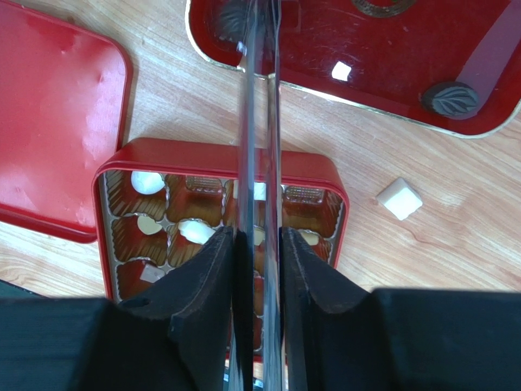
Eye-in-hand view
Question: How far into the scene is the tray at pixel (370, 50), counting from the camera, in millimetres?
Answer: From the viewpoint of this photo, the tray at pixel (370, 50) is 249 mm away.

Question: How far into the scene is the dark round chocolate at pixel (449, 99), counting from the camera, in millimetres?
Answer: From the viewpoint of this photo, the dark round chocolate at pixel (449, 99) is 246 mm away.

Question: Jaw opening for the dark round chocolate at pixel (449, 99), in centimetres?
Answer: Edge to edge, the dark round chocolate at pixel (449, 99) spans 2.4 cm.

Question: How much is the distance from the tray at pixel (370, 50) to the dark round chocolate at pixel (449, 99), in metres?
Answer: Going straight from the tray at pixel (370, 50) to the dark round chocolate at pixel (449, 99) covers 0.066 m.

